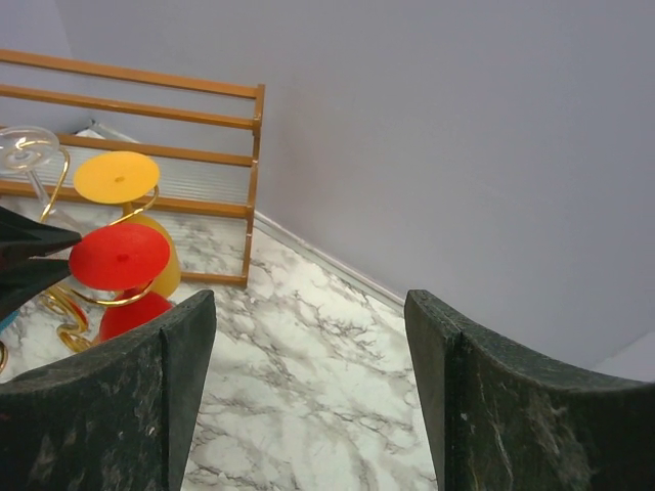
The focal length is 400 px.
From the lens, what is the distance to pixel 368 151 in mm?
640

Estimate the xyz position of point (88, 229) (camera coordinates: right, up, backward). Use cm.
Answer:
(-45.2, 3.3, -74.9)

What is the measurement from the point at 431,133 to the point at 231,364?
465mm

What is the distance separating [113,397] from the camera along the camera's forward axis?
0.249 ft

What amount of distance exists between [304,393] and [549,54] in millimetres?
561

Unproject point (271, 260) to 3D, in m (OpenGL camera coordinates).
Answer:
(-0.113, -0.025, -0.793)

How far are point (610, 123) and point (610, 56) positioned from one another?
0.073 metres

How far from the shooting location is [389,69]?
545 mm

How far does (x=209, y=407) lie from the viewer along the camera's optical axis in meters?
0.591

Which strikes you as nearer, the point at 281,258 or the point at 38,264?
the point at 38,264

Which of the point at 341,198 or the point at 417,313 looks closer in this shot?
the point at 417,313

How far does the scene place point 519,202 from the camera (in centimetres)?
56.3

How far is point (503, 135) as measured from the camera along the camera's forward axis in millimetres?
521

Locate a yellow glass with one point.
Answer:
[116,177]

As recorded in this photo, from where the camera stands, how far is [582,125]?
468 millimetres

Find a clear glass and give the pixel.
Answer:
(26, 148)

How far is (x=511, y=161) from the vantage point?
1.758 feet

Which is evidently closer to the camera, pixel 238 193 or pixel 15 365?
pixel 15 365

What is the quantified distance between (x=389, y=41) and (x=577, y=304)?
477mm
